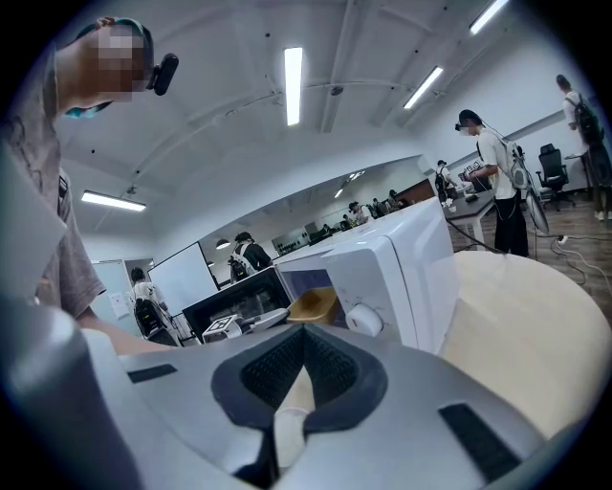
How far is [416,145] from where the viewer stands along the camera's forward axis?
3.088 metres

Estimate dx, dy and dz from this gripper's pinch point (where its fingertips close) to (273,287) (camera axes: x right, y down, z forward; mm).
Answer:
(-103, 73, 366)

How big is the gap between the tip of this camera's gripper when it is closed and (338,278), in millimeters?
73

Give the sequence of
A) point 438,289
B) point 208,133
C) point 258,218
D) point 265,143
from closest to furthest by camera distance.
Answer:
point 438,289
point 208,133
point 265,143
point 258,218

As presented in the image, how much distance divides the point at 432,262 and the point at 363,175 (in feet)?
15.245

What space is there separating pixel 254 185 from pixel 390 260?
130.08 inches

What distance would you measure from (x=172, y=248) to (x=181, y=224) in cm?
62.1

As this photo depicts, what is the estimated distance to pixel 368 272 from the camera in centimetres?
11.9

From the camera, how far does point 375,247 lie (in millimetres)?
109

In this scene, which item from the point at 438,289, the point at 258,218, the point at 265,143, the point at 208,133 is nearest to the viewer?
the point at 438,289

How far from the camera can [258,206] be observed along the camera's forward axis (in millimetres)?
2900

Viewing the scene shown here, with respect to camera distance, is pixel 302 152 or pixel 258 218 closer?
pixel 302 152

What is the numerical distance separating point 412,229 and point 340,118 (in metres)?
4.040

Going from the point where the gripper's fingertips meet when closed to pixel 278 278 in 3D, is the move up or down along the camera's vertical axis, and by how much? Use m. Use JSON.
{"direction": "down", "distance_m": 0.041}

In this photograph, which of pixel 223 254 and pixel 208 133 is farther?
pixel 223 254

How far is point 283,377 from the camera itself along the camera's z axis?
7.6 cm

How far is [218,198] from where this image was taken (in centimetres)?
280.1

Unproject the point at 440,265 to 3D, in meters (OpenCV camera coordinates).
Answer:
(0.201, 0.023, 0.171)

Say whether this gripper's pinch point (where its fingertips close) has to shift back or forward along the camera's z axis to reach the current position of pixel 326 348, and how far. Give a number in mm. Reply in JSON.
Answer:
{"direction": "back", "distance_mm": 29}

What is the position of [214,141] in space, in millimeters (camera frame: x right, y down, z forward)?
(-1808, -2147, 2158)

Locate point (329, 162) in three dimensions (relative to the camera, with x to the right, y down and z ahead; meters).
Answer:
(0.518, -1.998, 2.964)

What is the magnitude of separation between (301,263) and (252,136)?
343.1 centimetres

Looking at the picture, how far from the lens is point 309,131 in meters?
2.851

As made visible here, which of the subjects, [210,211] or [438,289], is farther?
[210,211]

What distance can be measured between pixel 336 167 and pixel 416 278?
3485 millimetres

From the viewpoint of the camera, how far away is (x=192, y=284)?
1.818 metres

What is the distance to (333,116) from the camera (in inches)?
96.06
